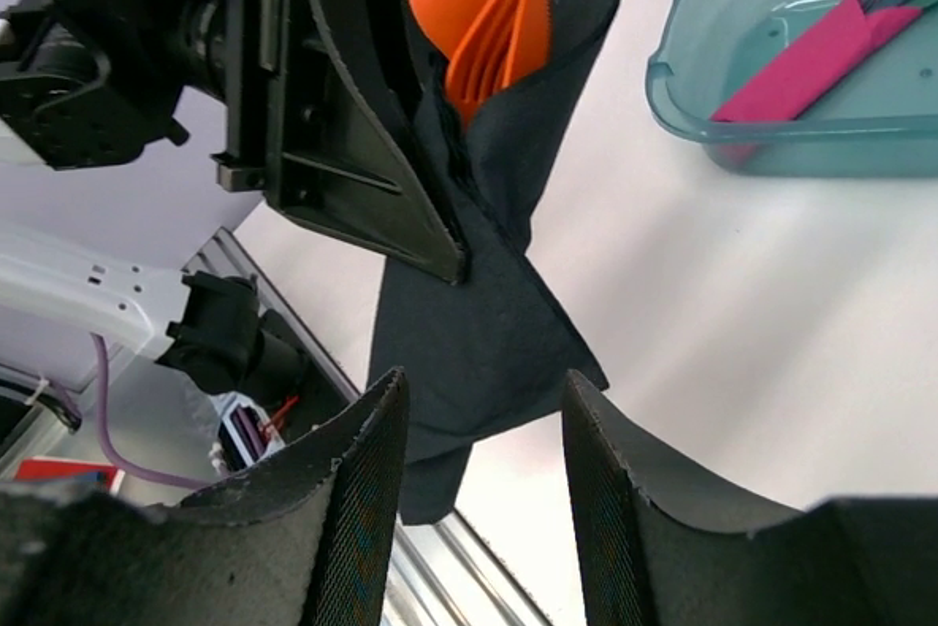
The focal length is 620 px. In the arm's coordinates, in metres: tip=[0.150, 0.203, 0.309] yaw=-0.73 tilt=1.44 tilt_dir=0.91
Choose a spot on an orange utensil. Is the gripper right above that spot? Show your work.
Orange utensil: at (533, 34)
Spot straight below the gripper: (720, 562)
Gap right in the image: about 0.026 m, ignoring height (the point only appears left of the landing spot because of the viewpoint)
Gap up in the image: about 0.090 m
Image right, in the arm's axes = (cos(yaw), sin(yaw)) = (cos(-0.73), sin(-0.73)) = (0.745, -0.667)
Image up, in the arm's axes = (-sin(yaw), cos(yaw)) = (0.667, 0.745)
Move = gap right * image right + gap up * image up = 0.026 * (0.745, -0.667) + 0.090 * (0.667, 0.745) = (0.079, 0.050) m
Target = tip + move = (0.150, 0.203) + (0.079, 0.050) = (0.229, 0.253) m
Length of the move = sqrt(0.079^2 + 0.050^2) = 0.093 m
Lined up (within 0.02 m)? 0.093 >= 0.02, so no
